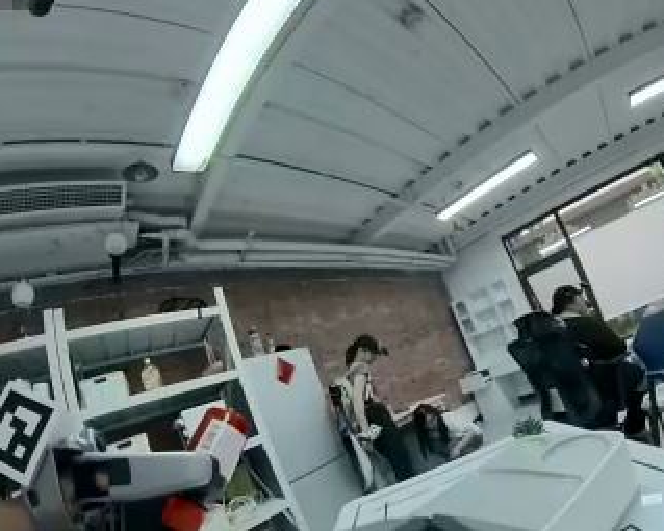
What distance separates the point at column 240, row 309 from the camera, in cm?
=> 292 cm.
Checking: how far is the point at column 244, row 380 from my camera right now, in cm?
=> 188 cm.
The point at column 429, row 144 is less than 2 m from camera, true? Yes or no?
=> No.
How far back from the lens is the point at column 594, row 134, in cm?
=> 289 cm.
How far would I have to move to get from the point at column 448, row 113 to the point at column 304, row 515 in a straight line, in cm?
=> 316 cm.
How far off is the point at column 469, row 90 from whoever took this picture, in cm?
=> 231 cm.
